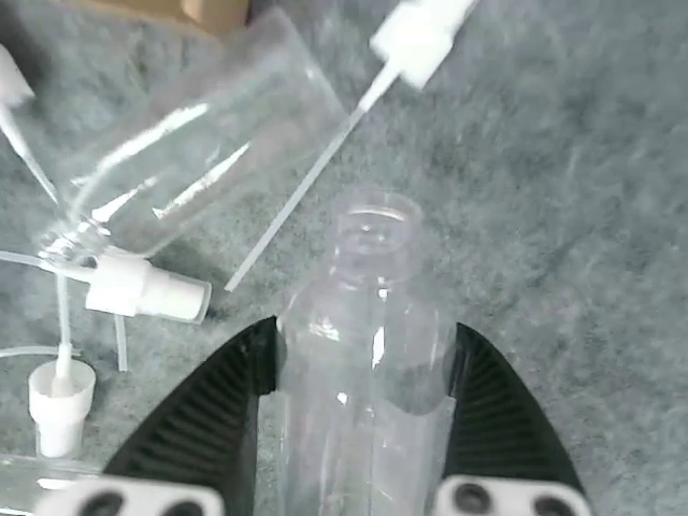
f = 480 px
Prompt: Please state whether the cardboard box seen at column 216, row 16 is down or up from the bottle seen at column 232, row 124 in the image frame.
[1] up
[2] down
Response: 1

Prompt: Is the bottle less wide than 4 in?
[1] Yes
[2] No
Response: 1

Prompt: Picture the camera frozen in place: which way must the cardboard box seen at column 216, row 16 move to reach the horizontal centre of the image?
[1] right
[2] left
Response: 1

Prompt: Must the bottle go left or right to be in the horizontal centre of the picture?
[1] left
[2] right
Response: 2

